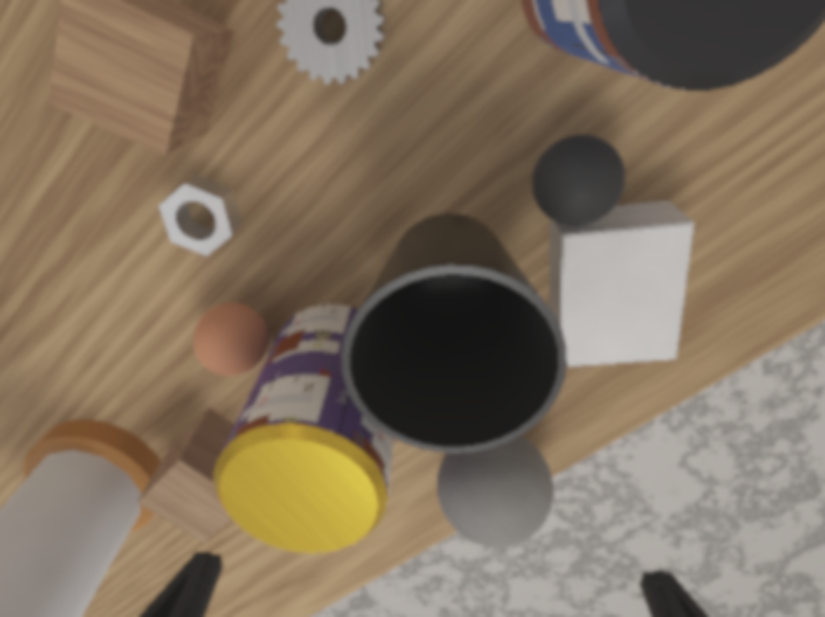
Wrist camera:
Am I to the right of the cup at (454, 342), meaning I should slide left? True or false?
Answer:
false
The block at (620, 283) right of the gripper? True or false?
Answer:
true
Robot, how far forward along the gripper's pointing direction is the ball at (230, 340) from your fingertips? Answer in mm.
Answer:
around 155 mm
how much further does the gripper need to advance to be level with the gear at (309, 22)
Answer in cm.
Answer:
around 16.8 cm
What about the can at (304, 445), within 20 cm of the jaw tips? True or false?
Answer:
true
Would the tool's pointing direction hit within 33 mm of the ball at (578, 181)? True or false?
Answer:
false
